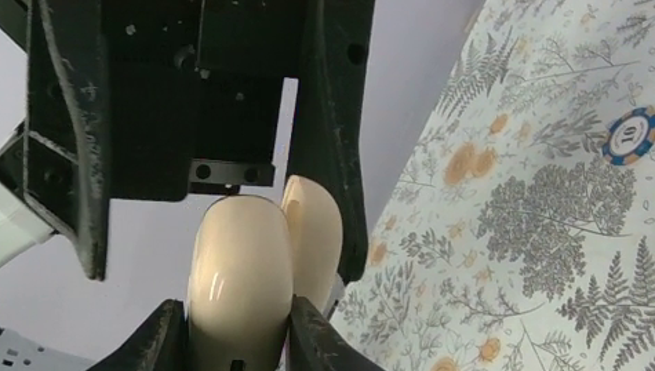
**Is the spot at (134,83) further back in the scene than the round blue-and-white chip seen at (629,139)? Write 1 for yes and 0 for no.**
0

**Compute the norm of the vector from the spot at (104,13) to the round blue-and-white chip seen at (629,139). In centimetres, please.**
34.7 cm

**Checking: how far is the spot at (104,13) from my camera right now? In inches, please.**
8.0 in

